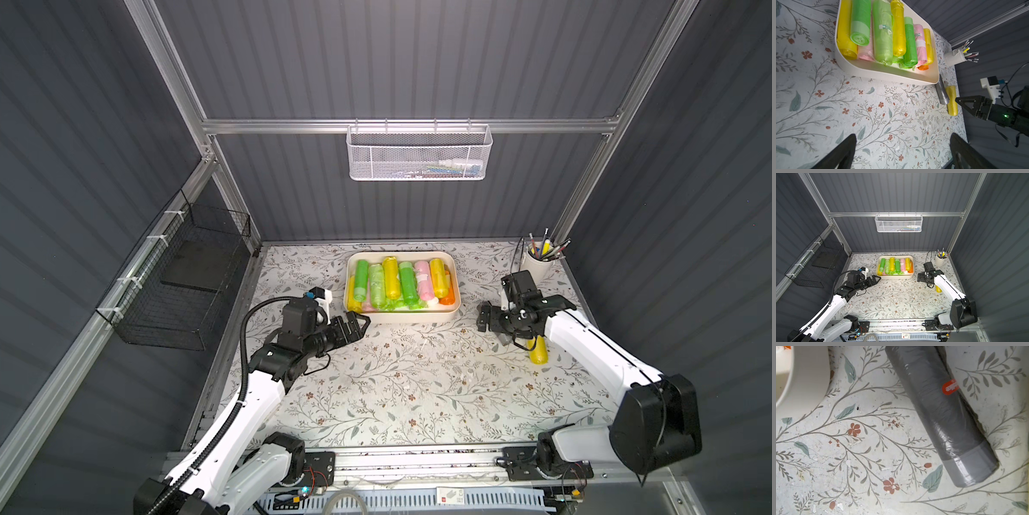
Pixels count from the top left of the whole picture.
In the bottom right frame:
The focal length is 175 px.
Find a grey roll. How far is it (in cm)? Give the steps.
Position in the image: (940, 402)
Opposite edges: (919, 416), (962, 394)
Span in the image = √((962 - 919)² + (416 - 394)²) = 48 px
True span ≈ 4.4 cm
Depth = focal length × true span / span in the image = 175 × 4.4 / 48 = 16.0 cm
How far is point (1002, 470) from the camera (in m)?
0.187
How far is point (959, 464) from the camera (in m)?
0.159
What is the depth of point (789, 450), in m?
0.228
